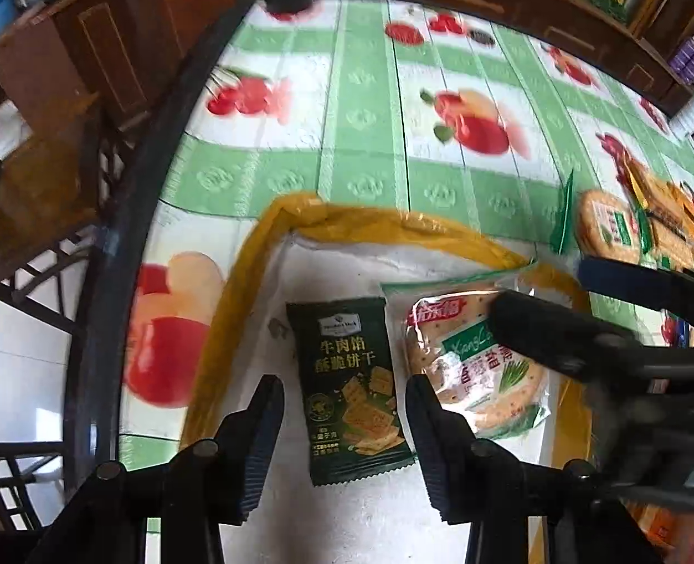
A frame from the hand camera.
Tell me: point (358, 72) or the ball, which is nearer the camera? This image doesn't seem to have a ball in it.
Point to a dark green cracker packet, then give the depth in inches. (350, 389), 6.1 inches
